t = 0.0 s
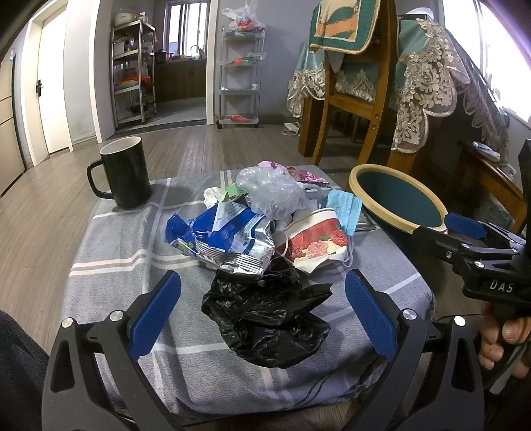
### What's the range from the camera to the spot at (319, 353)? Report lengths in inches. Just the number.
6

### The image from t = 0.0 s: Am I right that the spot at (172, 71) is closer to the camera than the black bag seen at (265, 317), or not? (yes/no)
No.

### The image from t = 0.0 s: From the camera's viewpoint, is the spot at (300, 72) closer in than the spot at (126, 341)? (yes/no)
No.

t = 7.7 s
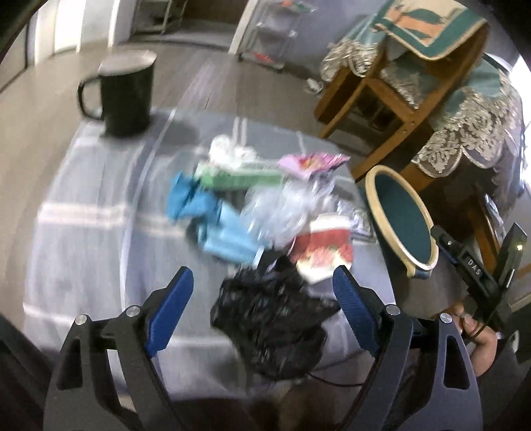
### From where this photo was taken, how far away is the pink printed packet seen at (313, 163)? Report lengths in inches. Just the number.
10

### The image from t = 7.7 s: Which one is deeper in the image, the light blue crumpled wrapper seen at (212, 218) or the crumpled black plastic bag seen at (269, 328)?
light blue crumpled wrapper

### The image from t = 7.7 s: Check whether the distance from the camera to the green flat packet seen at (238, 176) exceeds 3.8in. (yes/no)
Yes.

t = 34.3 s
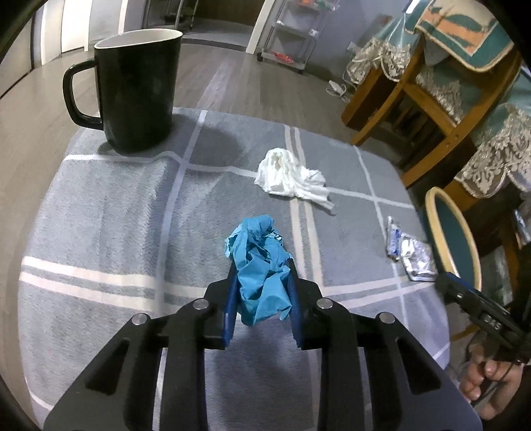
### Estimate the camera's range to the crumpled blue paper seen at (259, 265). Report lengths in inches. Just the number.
4

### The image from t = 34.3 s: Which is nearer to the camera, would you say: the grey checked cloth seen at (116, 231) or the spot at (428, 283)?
grey checked cloth seen at (116, 231)

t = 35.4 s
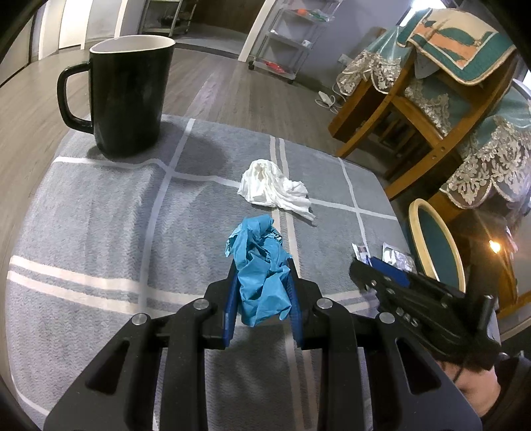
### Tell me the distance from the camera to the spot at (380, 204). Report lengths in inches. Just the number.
12

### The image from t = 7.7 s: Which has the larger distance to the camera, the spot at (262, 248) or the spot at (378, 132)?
spot at (378, 132)

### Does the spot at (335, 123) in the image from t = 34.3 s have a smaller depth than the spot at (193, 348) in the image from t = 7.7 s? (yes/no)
No.

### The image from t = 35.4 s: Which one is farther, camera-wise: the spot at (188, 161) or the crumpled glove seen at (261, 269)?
spot at (188, 161)

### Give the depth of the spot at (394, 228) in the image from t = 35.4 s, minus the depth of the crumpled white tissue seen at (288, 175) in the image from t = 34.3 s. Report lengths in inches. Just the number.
3

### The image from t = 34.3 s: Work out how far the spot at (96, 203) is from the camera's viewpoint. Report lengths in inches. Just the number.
5

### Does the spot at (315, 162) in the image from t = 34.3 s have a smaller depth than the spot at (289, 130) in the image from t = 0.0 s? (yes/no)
Yes.

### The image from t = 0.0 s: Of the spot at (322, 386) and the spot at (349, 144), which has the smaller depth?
spot at (322, 386)

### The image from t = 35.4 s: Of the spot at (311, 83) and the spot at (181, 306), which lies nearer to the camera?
spot at (181, 306)

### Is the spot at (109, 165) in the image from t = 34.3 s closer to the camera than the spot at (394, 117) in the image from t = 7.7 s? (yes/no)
Yes.

